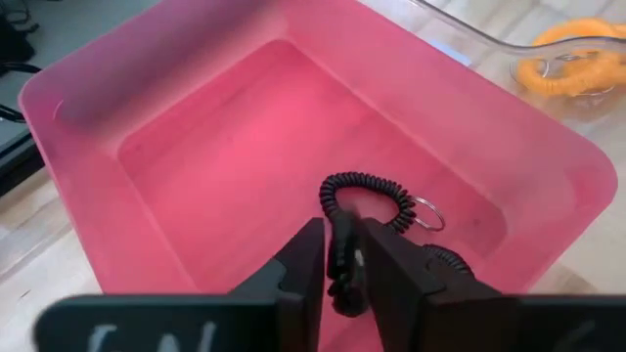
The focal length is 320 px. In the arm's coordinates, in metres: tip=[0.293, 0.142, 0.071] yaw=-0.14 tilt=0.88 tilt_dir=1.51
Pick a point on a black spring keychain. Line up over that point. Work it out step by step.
Black spring keychain: pixel (383, 186)
Going straight down, the gripper lands at: (349, 284)
Error right in the picture ≈ 0.024 m
Error up in the picture ≈ 0.055 m
Picture right, in the arm's axes = (cos(yaw), sin(yaw)) = (cos(-0.14), sin(-0.14)) = (0.990, -0.140)
Picture up, in the arm's axes = (-sin(yaw), cos(yaw)) = (0.140, 0.990)
Move = error right * picture right + error up * picture up = 0.024 * (0.990, -0.140) + 0.055 * (0.140, 0.990) = (0.031, 0.051) m
New position = tip + move = (0.293, 0.142) + (0.031, 0.051) = (0.324, 0.193) m
Length of the move = sqrt(0.031^2 + 0.051^2) = 0.060 m
Already lined up (within 0.02 m)? 0.060 >= 0.02, so no
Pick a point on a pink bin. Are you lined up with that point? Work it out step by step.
Pink bin: pixel (238, 98)
Going straight down, the gripper lands at: (349, 284)
Error right in the picture ≈ -0.078 m
Error up in the picture ≈ 0.140 m
Picture right, in the arm's axes = (cos(yaw), sin(yaw)) = (cos(-0.14), sin(-0.14)) = (0.990, -0.140)
Picture up, in the arm's axes = (-sin(yaw), cos(yaw)) = (0.140, 0.990)
Move = error right * picture right + error up * picture up = -0.078 * (0.990, -0.140) + 0.140 * (0.140, 0.990) = (-0.058, 0.150) m
New position = tip + move = (0.293, 0.142) + (-0.058, 0.150) = (0.235, 0.292) m
Length of the move = sqrt((-0.058)^2 + 0.150^2) = 0.161 m
Lined up (within 0.02 m)? 0.161 >= 0.02, so no
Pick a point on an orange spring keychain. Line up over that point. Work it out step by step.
Orange spring keychain: pixel (594, 69)
Going straight down, the gripper lands at: (349, 284)
Error right in the picture ≈ 0.159 m
Error up in the picture ≈ 0.117 m
Picture right, in the arm's axes = (cos(yaw), sin(yaw)) = (cos(-0.14), sin(-0.14)) = (0.990, -0.140)
Picture up, in the arm's axes = (-sin(yaw), cos(yaw)) = (0.140, 0.990)
Move = error right * picture right + error up * picture up = 0.159 * (0.990, -0.140) + 0.117 * (0.140, 0.990) = (0.174, 0.094) m
New position = tip + move = (0.293, 0.142) + (0.174, 0.094) = (0.467, 0.236) m
Length of the move = sqrt(0.174^2 + 0.094^2) = 0.198 m
Already lined up (within 0.02 m)? 0.198 >= 0.02, so no
